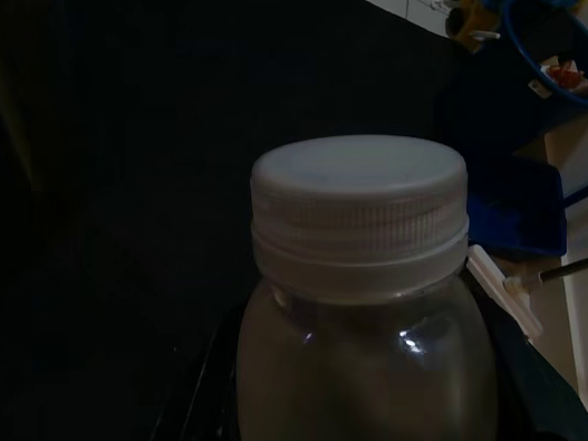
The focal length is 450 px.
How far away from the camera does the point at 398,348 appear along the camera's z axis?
0.209ft

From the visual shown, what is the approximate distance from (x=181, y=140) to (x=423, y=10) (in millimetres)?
509

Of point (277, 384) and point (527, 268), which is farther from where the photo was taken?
point (527, 268)

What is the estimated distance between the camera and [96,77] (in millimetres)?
444

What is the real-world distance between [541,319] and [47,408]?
0.492 m

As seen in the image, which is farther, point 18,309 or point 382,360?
point 18,309

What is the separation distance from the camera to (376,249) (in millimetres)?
60

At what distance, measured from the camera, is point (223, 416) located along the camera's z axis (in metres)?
0.068

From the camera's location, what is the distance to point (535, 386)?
0.219 ft

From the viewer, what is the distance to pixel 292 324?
0.222ft

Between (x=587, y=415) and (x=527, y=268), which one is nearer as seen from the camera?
(x=587, y=415)

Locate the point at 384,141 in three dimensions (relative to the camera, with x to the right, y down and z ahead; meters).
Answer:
(0.017, -0.014, 0.080)

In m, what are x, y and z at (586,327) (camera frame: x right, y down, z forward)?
(0.312, 0.115, 0.459)

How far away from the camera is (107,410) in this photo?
33.5cm

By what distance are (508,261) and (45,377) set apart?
0.495 meters

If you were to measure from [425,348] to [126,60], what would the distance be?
0.480 metres

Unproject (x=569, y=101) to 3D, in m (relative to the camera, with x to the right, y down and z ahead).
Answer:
(0.311, -0.134, 0.479)

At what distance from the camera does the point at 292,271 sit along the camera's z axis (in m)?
0.065

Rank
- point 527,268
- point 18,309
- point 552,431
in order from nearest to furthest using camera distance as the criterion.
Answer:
point 552,431, point 18,309, point 527,268

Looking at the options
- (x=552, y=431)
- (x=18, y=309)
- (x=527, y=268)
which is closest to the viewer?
(x=552, y=431)

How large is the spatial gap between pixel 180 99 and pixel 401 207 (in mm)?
447

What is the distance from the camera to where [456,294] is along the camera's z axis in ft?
0.233
